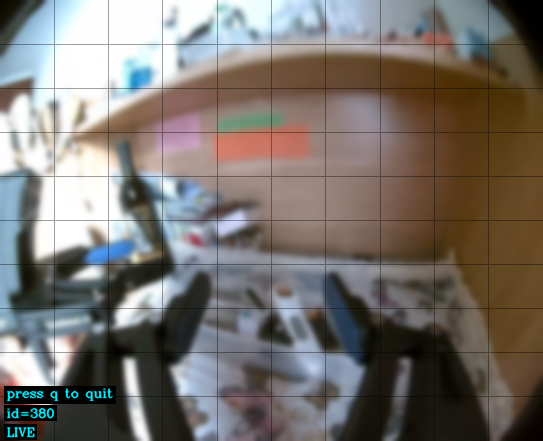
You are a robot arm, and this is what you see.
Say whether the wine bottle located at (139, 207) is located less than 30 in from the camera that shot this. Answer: yes
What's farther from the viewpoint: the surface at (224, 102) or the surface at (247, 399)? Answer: the surface at (224, 102)
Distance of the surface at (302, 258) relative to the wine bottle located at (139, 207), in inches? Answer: 12.6 in
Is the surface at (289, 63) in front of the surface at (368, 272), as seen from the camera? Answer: yes
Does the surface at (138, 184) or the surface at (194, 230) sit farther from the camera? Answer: the surface at (194, 230)
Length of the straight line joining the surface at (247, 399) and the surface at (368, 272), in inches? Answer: 11.5 in
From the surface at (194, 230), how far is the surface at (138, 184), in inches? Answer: 5.7 in
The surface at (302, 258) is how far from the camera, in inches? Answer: 15.4 in
